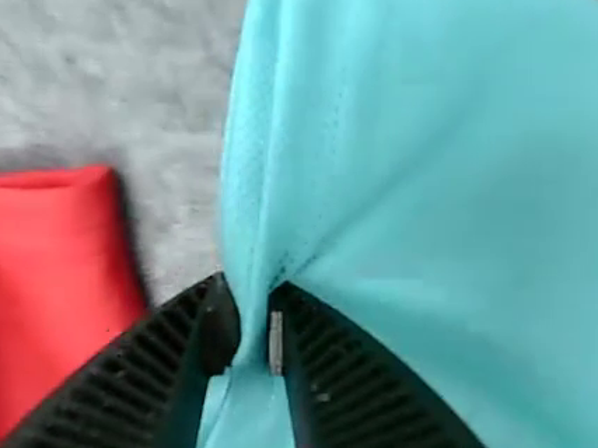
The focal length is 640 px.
- Of the two, the spot at (371,100) and the spot at (366,431), which is closest to the camera?
- Pretty sure it's the spot at (366,431).
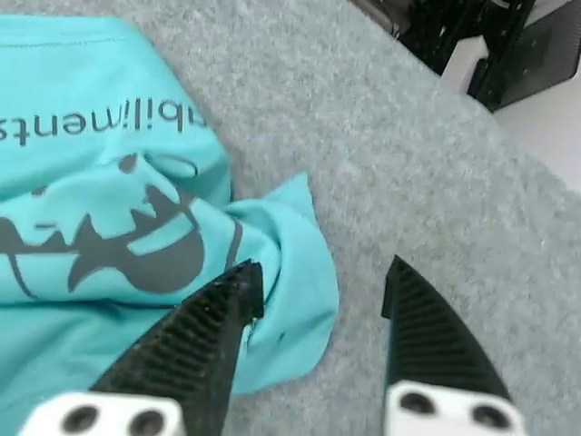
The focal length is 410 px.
- Of the two, the teal shirt at pixel (109,209) and the spot at (570,160), which is closest to the camera?
- Pretty sure it's the teal shirt at pixel (109,209).
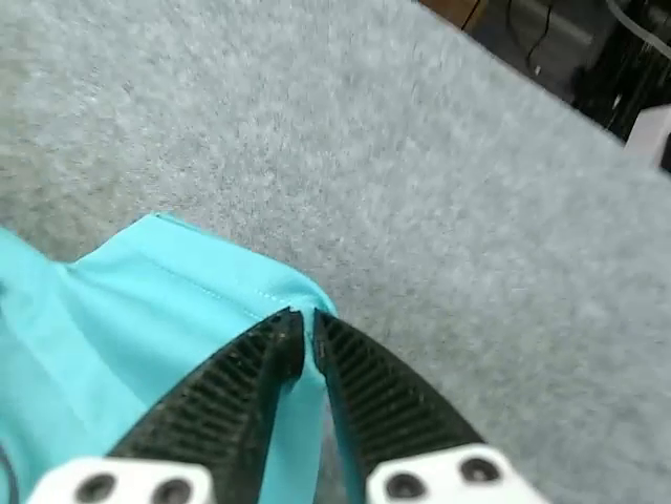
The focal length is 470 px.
- Of the two, the spot at (299,173) and the spot at (581,36), which is closest to the camera?
- Pretty sure it's the spot at (299,173).
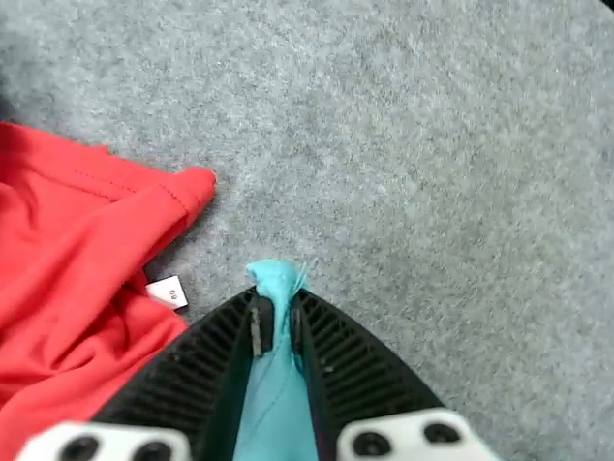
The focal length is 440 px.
- Of the two, the small white label at pixel (167,291) and the spot at (506,184), which is closest to the camera?
- Pretty sure it's the small white label at pixel (167,291).
